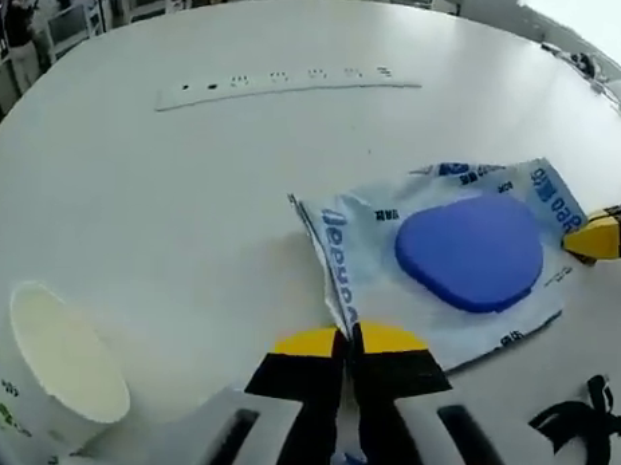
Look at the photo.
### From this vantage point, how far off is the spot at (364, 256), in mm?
About 140 mm.

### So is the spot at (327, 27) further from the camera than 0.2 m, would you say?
Yes.

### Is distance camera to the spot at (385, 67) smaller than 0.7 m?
Yes.

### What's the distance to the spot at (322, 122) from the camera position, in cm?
About 22.3 cm.

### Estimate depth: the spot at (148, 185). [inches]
About 7.0 in.

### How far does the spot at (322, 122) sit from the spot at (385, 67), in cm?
About 16.2 cm.

